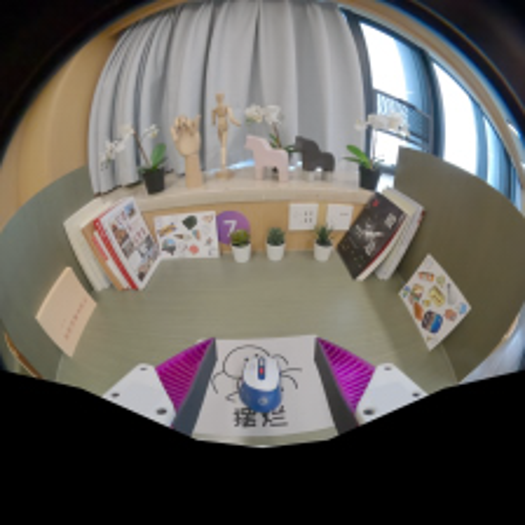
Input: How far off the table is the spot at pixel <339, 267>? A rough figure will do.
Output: around 0 centimetres
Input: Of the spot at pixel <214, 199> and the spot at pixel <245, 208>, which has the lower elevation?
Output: the spot at pixel <245, 208>
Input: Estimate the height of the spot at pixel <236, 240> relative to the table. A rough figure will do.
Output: around 7 centimetres
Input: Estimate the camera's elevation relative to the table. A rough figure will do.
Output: around 37 centimetres
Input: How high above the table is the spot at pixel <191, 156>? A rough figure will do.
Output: around 31 centimetres
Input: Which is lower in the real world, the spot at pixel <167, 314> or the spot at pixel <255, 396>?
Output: the spot at pixel <167, 314>
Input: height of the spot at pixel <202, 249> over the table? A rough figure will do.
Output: around 3 centimetres
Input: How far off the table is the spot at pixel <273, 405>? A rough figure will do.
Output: around 2 centimetres
